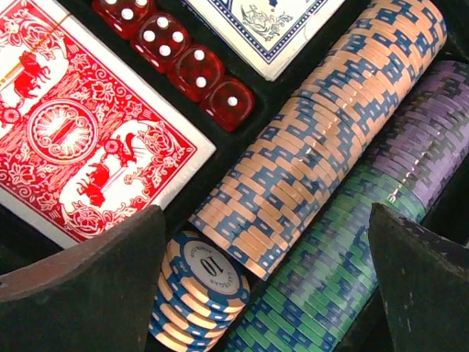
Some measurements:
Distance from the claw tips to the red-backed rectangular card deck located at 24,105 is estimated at 9.2 cm.
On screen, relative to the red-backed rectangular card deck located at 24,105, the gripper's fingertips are lower.
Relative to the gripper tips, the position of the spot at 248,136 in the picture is higher.
